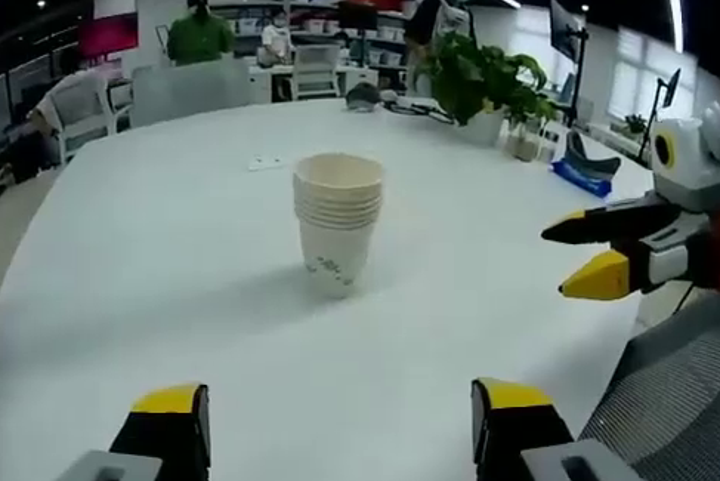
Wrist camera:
Is the paper cups more than 3cm wide, edge to edge?
Answer: Yep
How long is the paper cups, as best you can tell? Report lengths in cm.
Answer: 13.2cm
I want to know how far the paper cups is from the camera. Report lengths in cm.
Answer: 23.8cm
Give me the range from the camera to the white table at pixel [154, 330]. Report lengths in cm.
Answer: 24.8cm
How far apart are the white table and the paper cups at pixel [336, 219] in real space, point to point? Report lengths in cm.
Answer: 19.8cm
